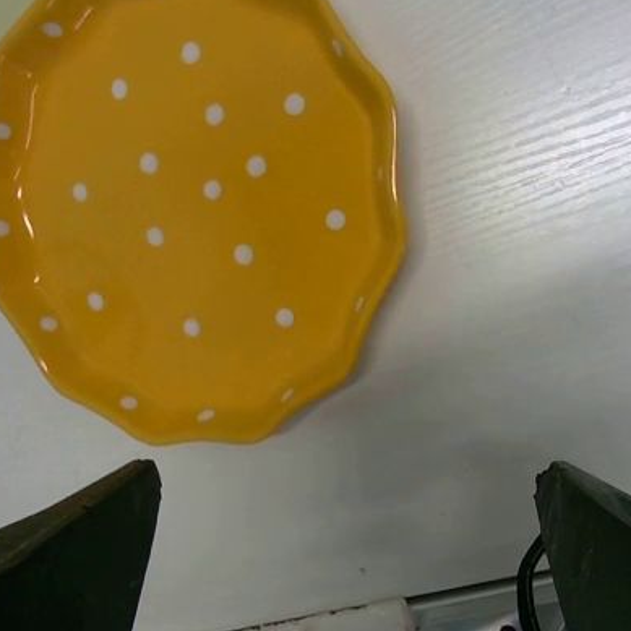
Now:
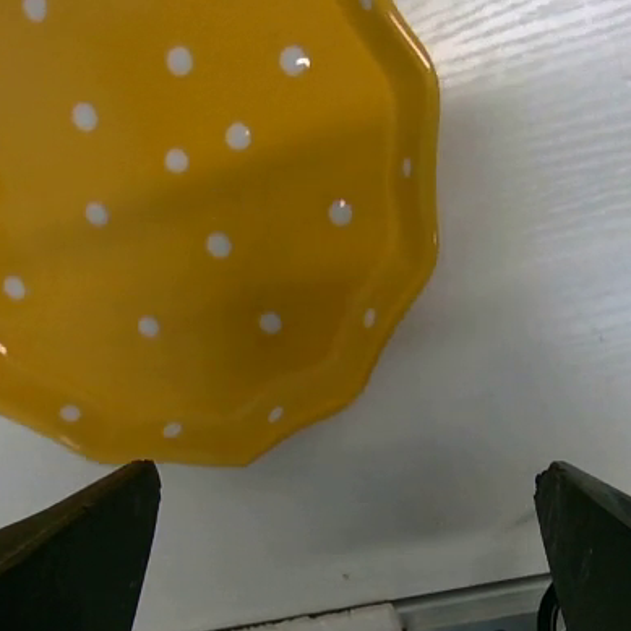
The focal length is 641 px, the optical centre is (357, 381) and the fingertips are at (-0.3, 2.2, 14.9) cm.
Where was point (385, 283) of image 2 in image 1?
[370, 273]
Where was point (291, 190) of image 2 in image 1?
[296, 204]
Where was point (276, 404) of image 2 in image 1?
[288, 386]
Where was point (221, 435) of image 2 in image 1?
[242, 416]
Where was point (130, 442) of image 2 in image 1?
[172, 426]
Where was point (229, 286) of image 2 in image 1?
[252, 288]
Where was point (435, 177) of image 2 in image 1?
[401, 176]
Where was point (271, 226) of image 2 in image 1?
[282, 235]
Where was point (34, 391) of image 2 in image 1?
[104, 385]
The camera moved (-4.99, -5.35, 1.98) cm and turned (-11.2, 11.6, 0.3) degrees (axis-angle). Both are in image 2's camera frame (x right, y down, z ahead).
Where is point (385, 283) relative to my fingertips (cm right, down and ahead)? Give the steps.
Same point in image 1: (370, 273)
Lens distortion: small
With the camera's turn undone = (370, 273) rotated by (11.2, -11.6, -0.3) degrees = (235, 135)
Shift in x = 235 - 385 = -150 px
Pixels from centre = 235 - 357 = -122 px
Depth = (focal length * move right - pixels from centre * move ahead) / shift = (641 * (-4.99) - (-122) * 1.98) / (-150) = (-3198.59 - (-241.56)) / (-150) = -2957.03 / (-150) = 19.7 cm
Right of the camera = (x - centre x) * depth / focal length = (385 - 357) * 19.7 / 641 = 0.9 cm
Down from the camera = (y - centre y) * depth / focal length = (283 - 381) * 19.7 / 641 = -3.0 cm
From the fingertips = (right, down, depth) - fingertips = (0.9, -3.0, 19.7) - (-0.3, 2.2, 14.9) = (1.2, -5.2, 4.8) cm
Would the fingertips close on that exact spot? no
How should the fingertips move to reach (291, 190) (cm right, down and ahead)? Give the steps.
Same point in image 1: (296, 204)
Lens distortion: small
With the camera's turn undone = (296, 204) rotated by (11.2, -11.6, -0.3) degrees = (148, 48)
Shift in x = 148 - 291 = -143 px
Pixels from centre = 148 - 357 = -209 px
Depth = (focal length * move right - pixels from centre * move ahead) / shift = (641 * (-4.99) - (-209) * 1.98) / (-143) = (-3198.59 - (-413.82)) / (-143) = -2784.77 / (-143) = 19.5 cm
Right of the camera = (x - centre x) * depth / focal length = (291 - 357) * 19.5 / 641 = -2.0 cm
Down from the camera = (y - centre y) * depth / focal length = (190 - 381) * 19.5 / 641 = -5.8 cm
From the fingertips = (right, down, depth) - fingertips = (-2.0, -5.8, 19.5) - (-0.3, 2.2, 14.9) = (-1.7, -8.0, 4.6) cm
Would the fingertips close on that exact spot? no
